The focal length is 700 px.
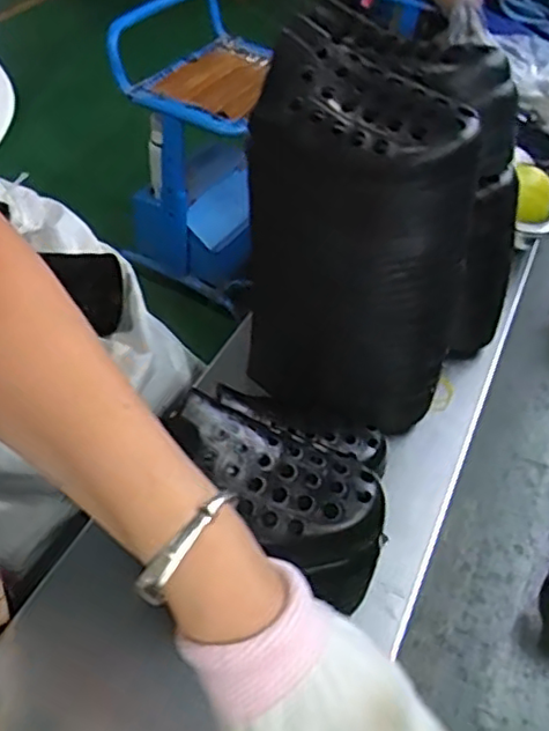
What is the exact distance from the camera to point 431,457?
0.585 meters

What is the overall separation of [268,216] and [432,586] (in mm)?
311

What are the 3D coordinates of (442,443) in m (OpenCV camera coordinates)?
(0.142, 0.066, 0.595)

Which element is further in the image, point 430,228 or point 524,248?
point 524,248

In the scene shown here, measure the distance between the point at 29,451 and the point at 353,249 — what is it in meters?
0.278

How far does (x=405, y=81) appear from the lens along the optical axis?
48.4 centimetres

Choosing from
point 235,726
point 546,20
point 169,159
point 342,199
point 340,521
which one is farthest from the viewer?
point 169,159

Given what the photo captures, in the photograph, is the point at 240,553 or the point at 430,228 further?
the point at 430,228

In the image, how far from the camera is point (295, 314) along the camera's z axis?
58.2 cm

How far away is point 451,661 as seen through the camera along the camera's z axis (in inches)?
19.73

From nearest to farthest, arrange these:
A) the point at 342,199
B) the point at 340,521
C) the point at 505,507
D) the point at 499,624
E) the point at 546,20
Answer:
the point at 340,521
the point at 342,199
the point at 499,624
the point at 505,507
the point at 546,20

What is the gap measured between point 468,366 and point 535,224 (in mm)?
196

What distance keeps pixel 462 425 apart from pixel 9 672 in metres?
0.401

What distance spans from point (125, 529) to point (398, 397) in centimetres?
33.8

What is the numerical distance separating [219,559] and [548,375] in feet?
1.801

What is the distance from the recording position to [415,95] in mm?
465

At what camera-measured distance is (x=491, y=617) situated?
52.6 cm

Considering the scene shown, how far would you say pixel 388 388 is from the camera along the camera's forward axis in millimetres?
575

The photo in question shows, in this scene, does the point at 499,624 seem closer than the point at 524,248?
Yes

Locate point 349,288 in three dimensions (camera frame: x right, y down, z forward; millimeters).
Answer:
(56, -58, 521)

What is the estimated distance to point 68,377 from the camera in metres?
0.291

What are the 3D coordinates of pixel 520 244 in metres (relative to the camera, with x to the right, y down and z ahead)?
(0.277, -0.136, 0.786)

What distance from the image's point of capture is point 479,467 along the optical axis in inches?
24.09
